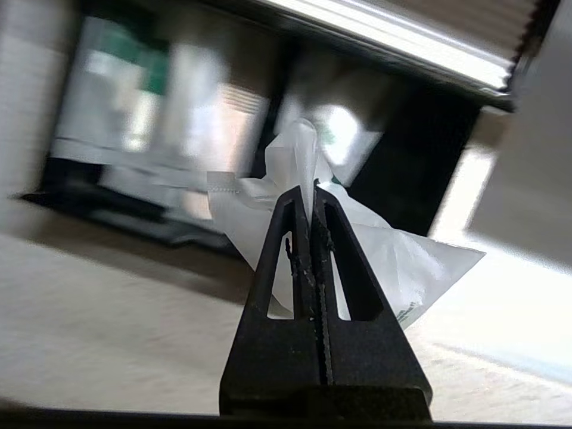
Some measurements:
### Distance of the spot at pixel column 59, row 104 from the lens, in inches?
The depth is 9.2 in.

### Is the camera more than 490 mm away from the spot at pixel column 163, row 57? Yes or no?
No.

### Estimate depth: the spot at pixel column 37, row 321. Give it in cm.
25.5 cm from the camera.

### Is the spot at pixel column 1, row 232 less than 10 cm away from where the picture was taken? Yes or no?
No.

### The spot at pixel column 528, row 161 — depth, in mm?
Roughly 400 mm.

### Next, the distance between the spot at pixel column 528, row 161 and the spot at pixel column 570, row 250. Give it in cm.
About 11.2 cm.

